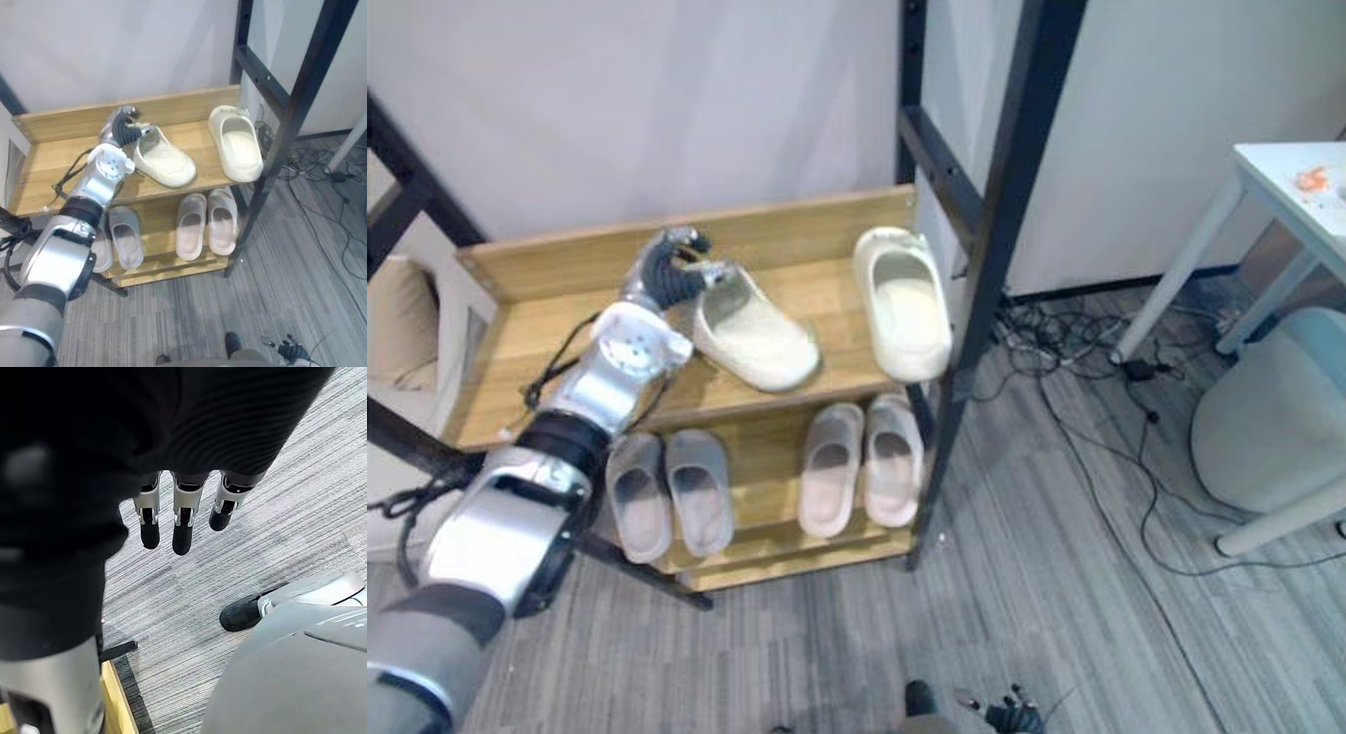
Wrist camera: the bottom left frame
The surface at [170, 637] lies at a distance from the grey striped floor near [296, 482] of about 480 mm.
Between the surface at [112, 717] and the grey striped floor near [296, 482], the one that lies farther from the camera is the grey striped floor near [296, 482].
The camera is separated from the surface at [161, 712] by 556 mm.
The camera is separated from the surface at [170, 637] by 582 mm.
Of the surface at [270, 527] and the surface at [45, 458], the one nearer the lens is the surface at [45, 458].
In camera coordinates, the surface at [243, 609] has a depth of 532 mm.
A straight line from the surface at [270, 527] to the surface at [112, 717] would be 554 mm long.
